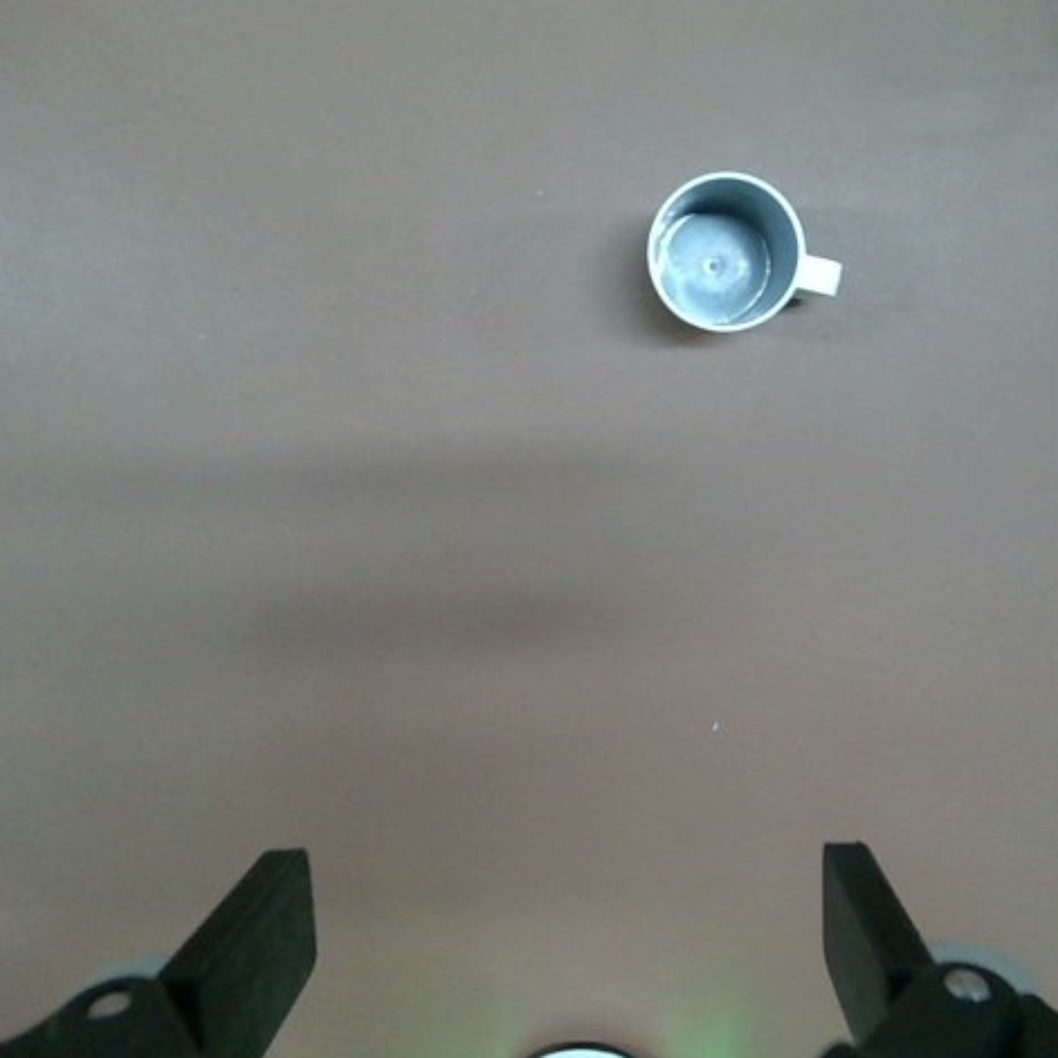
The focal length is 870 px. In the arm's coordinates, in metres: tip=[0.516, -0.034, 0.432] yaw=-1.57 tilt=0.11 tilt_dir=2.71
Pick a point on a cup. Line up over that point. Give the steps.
Cup: at (724, 250)
Going straight down, the gripper lands at: (635, 491)
Gap right in the image ≈ 0.058 m
Gap up in the image ≈ 0.153 m
Image right, in the arm's axes = (cos(yaw), sin(yaw)) = (cos(-1.57), sin(-1.57)) = (0.001, -1.000)
Image up, in the arm's axes = (-sin(yaw), cos(yaw)) = (1.000, 0.001)
Move = gap right * image right + gap up * image up = 0.058 * (0.001, -1.000) + 0.153 * (1.000, 0.001) = (0.153, -0.058) m
Target = tip + move = (0.516, -0.034) + (0.153, -0.058) = (0.669, -0.092) m
Length of the move = sqrt(0.153^2 + (-0.058)^2) = 0.164 m
Lined up before moving (within 0.02 m)? 0.164 >= 0.02, so no
